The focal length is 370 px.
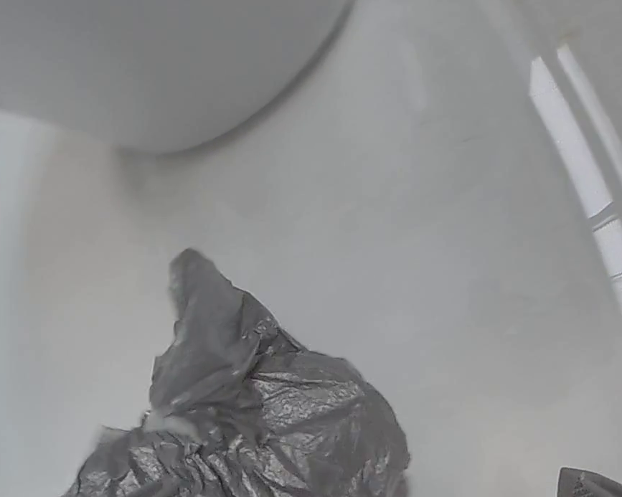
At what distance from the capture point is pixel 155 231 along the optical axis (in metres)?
0.213

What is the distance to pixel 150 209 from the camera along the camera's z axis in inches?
8.54

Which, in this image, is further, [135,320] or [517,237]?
[135,320]

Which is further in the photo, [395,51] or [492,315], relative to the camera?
[395,51]

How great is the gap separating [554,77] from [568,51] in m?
0.016

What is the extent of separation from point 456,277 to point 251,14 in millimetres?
130

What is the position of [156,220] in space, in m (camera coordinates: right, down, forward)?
(-0.090, -0.017, 0.213)

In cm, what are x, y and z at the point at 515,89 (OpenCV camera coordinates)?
(8.4, -7.1, 13.9)

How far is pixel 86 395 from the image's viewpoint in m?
0.224

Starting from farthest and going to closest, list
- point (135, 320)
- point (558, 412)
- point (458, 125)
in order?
point (135, 320), point (458, 125), point (558, 412)

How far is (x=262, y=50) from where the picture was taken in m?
0.150

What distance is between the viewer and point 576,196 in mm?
123

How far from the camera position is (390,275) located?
0.500 ft

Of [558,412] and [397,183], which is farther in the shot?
[397,183]

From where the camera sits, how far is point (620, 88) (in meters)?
0.117

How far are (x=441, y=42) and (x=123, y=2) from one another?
13.1cm

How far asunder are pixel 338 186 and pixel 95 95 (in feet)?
0.358

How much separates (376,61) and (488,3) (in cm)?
6.1

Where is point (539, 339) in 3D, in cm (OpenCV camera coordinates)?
(8.7, 3.4, 12.2)

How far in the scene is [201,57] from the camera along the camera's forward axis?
13.8 cm

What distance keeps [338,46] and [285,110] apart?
0.136 feet

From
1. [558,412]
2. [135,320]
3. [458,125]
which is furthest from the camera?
[135,320]

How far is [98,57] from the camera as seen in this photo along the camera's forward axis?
119 mm
